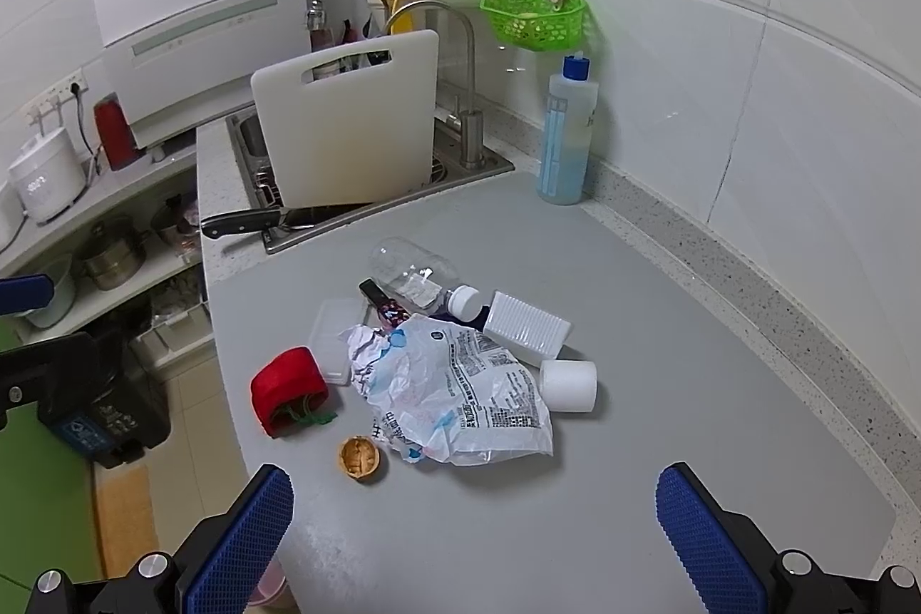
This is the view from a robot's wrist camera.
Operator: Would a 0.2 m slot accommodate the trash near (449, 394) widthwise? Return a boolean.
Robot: true
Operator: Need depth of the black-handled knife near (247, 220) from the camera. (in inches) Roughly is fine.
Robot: 20 in
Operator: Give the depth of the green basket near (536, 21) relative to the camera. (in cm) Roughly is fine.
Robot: 41 cm
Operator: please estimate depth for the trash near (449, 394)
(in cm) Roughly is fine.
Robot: 34 cm
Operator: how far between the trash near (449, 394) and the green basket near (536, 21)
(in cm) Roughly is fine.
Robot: 45 cm
